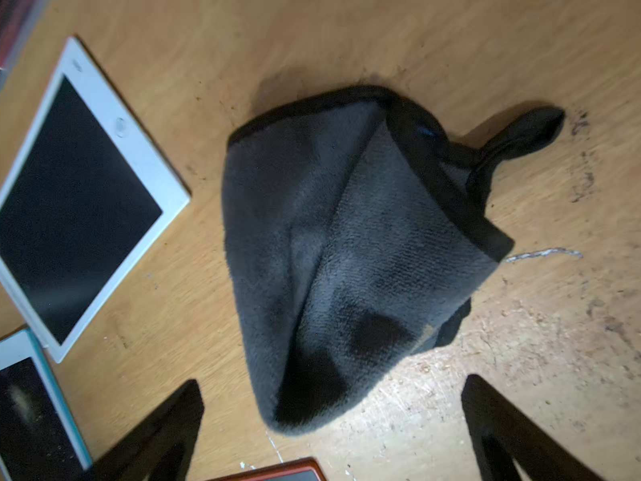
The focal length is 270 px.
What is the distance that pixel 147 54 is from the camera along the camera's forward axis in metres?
0.201

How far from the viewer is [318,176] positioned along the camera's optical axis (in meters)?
0.152

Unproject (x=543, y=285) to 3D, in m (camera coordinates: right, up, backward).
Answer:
(0.124, -0.024, -0.149)

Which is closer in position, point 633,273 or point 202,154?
point 633,273

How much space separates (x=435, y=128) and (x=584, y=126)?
0.228 feet

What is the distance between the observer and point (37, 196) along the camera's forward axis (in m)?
0.256

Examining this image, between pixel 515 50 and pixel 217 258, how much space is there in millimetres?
218

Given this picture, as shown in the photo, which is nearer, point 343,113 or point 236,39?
point 343,113

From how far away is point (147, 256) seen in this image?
9.02 inches

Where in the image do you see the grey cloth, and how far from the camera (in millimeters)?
(335, 233), 143 millimeters

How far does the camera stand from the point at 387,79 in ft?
0.510

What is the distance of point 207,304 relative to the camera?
21.8cm

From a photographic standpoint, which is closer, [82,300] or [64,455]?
[82,300]

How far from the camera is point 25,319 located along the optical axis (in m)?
0.290

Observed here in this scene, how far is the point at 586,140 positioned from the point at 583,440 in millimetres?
157

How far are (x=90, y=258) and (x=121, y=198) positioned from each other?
70 mm

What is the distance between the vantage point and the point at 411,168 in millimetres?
124

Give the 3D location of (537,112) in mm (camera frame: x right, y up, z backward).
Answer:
(108, 59, -133)
